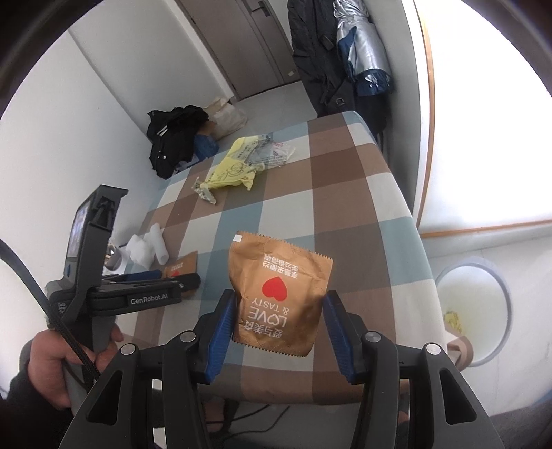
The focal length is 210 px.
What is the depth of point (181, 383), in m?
0.048
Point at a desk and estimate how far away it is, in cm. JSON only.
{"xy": [348, 207], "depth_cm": 20.8}
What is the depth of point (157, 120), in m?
1.077
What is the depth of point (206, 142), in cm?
130.3
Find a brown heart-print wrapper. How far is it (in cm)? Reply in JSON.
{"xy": [277, 293], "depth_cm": 10.7}
